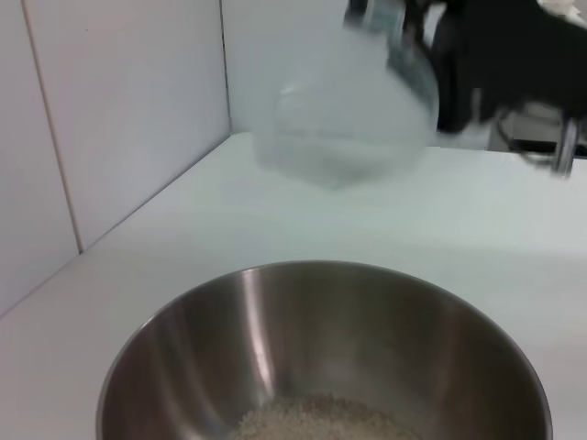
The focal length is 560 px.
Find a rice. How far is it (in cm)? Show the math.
Pixel: (316, 424)
Edge pixels: (243, 418), (392, 418)
Size in the image = 392 − 243 = 149 px
Actual size ≈ 9.9 cm
Depth = focal length × actual size ÷ size in the image = 560 × 9.9 ÷ 149 = 37.2 cm
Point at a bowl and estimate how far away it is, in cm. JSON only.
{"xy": [276, 331], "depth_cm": 40.1}
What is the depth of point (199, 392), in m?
0.364
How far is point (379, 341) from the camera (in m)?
0.396
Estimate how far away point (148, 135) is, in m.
0.678
